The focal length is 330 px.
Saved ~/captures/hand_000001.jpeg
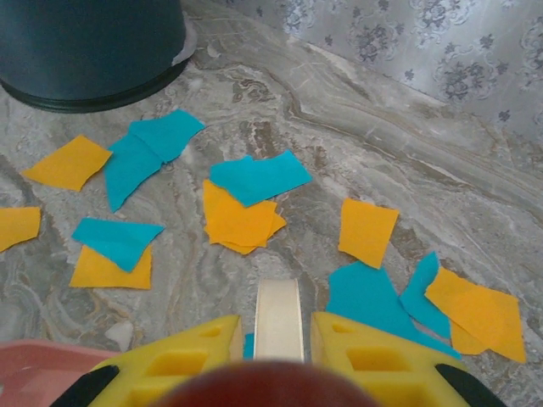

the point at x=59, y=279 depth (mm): 260
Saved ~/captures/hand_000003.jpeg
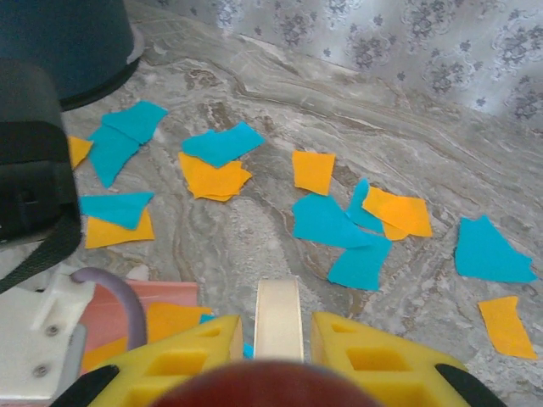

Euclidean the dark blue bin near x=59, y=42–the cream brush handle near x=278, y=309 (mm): 407
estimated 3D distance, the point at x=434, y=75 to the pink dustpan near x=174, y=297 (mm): 448
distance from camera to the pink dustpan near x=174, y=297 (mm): 291
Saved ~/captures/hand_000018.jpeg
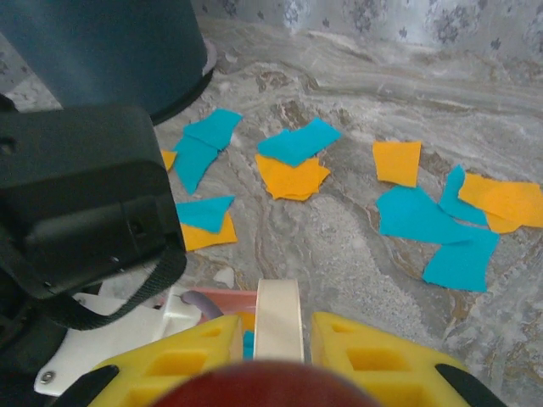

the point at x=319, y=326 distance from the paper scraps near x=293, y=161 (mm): 303
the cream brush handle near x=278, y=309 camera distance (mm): 96
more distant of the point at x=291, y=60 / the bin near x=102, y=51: point at x=291, y=60
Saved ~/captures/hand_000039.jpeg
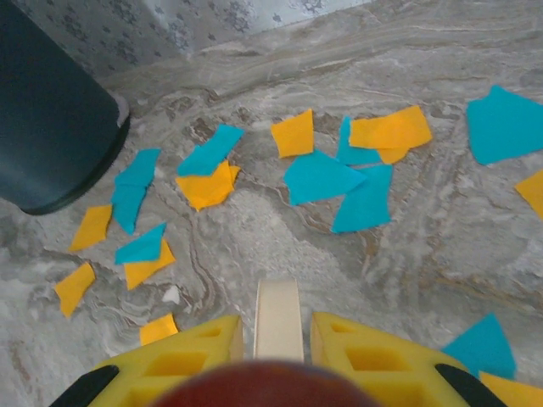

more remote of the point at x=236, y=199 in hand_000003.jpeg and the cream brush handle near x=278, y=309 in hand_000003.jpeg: point at x=236, y=199 in hand_000003.jpeg
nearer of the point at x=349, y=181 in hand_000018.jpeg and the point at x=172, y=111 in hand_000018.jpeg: point at x=349, y=181 in hand_000018.jpeg
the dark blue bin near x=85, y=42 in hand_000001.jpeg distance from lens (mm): 314
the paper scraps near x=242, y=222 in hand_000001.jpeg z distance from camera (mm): 294
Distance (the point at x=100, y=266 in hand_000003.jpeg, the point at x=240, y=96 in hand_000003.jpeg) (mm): 278
